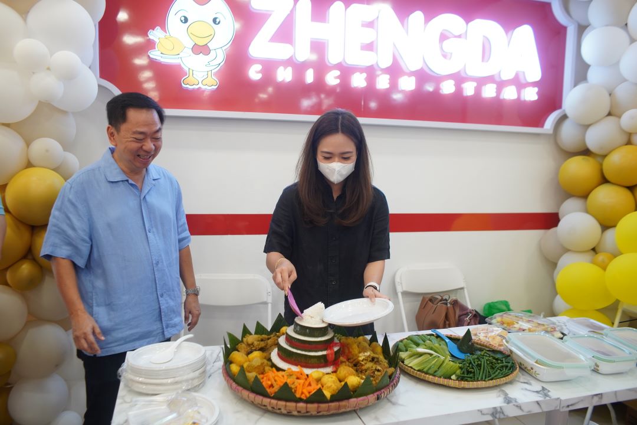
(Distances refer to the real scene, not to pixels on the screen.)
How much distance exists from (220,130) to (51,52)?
104 centimetres

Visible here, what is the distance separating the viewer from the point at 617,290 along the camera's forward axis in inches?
106

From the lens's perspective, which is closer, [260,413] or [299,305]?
[260,413]

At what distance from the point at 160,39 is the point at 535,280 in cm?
352

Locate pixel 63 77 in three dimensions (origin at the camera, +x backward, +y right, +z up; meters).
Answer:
(-2.14, -1.28, 0.68)

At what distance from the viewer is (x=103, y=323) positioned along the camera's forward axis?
189 cm

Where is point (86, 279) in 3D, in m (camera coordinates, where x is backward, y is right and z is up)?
(-1.90, -1.04, -0.30)

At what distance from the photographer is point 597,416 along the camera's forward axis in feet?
10.4

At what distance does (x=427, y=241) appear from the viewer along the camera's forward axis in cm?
341

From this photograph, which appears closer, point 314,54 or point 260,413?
point 260,413

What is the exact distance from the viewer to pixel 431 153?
11.0ft

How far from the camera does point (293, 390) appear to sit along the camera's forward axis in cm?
126

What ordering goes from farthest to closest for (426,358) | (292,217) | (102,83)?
(102,83)
(292,217)
(426,358)

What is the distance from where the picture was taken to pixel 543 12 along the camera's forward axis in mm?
3465

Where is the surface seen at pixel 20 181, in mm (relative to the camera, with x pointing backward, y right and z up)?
(-2105, -1473, 153)

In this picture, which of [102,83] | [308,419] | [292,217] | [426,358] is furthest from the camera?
[102,83]

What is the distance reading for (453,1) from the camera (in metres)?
3.23

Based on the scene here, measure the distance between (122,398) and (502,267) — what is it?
314 cm

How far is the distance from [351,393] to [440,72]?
2.68 m

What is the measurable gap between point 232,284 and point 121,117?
1.43 metres

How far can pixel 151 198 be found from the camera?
2.02 metres

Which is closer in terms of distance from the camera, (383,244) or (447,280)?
(383,244)

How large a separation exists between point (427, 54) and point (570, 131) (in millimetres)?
1317
